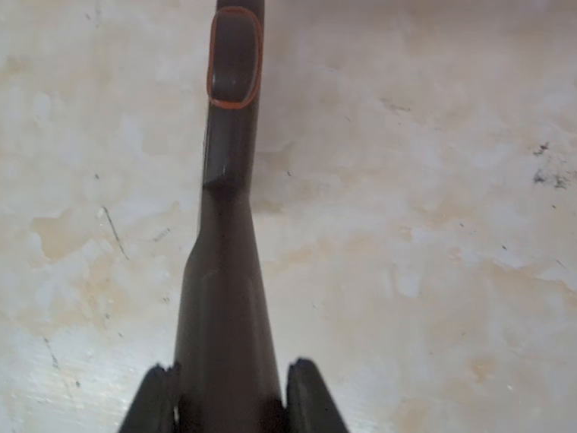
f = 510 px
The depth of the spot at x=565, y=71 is 0.301 metres.
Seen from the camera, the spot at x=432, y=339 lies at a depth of 0.318 metres.
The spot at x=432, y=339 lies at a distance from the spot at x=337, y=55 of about 0.161 metres.
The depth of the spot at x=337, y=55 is 0.306 metres.
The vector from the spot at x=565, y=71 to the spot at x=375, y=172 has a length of 0.120 metres.
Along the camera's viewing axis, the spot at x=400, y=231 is 0.313 metres out.
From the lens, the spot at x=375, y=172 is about 0.311 metres away.
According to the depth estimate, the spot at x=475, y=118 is 0.306 metres from the camera.
